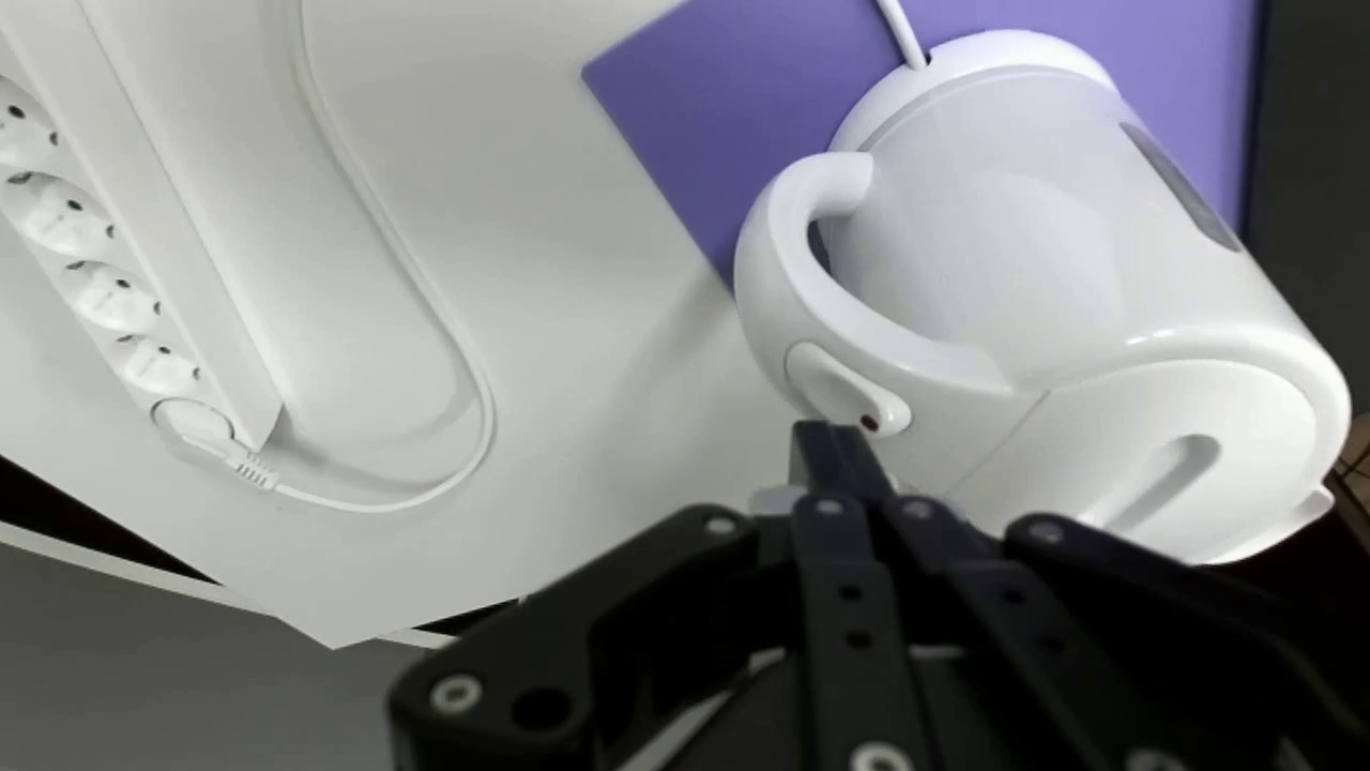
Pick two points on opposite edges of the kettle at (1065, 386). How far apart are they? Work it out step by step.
Actual size ≈ 21.1 cm
Edges: (848, 114), (1206, 562)
Size in pixels = √((1206 − 848)² + (562 − 114)²) = 573 px
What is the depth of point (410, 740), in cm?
7.9
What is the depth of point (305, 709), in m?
1.05
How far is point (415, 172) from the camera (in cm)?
35.2
